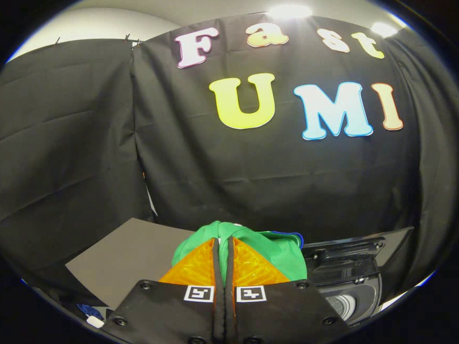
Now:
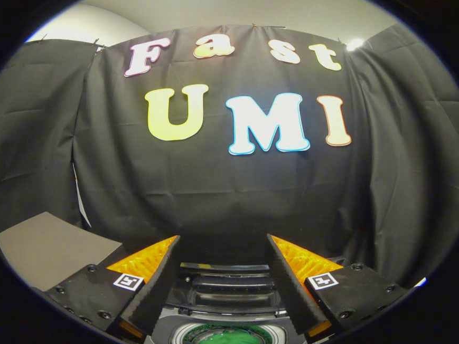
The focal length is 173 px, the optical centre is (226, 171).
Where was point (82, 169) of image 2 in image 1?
[149, 164]
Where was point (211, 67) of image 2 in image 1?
[269, 56]
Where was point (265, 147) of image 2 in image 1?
[335, 132]
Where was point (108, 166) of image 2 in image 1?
[179, 158]
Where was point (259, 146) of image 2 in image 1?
[329, 132]
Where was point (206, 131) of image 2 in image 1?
[278, 119]
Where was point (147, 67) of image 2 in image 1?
[202, 57]
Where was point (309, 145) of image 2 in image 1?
[372, 130]
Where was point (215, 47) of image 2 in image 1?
[268, 36]
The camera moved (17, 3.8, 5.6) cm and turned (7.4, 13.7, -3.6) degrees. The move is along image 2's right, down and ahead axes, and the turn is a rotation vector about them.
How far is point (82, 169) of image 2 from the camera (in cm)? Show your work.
Match in image 1: (149, 164)
Lens distortion: too large to triangulate
Estimated depth: about 71.0 cm
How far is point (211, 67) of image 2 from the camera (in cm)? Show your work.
Match in image 1: (269, 56)
Lens distortion: too large to triangulate
Estimated depth: about 76.0 cm
